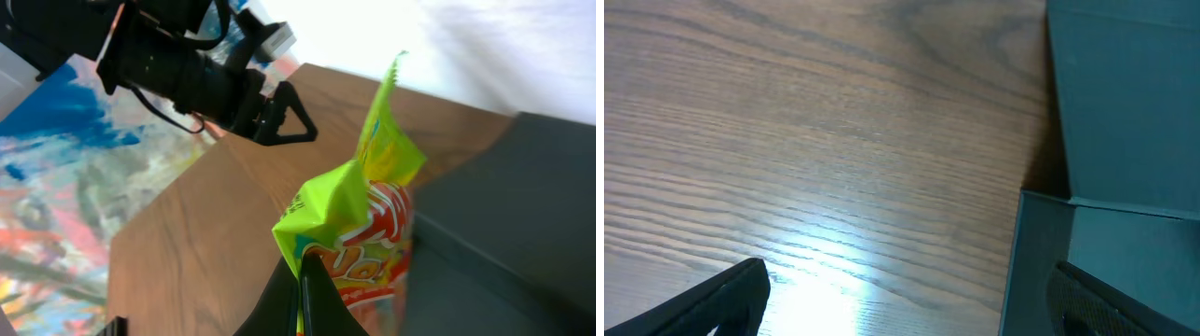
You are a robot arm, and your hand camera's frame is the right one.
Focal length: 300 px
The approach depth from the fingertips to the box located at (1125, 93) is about 166 millimeters.
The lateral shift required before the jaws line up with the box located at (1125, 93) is 174 millimeters to the right.
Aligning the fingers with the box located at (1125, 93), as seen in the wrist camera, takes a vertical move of 22 millimeters up.
